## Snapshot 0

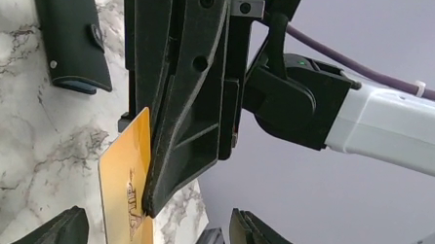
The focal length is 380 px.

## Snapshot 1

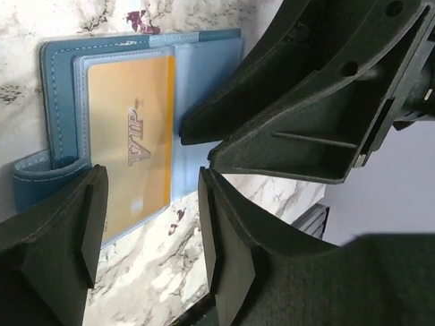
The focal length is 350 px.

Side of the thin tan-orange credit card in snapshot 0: left.
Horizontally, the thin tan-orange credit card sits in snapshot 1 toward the left.
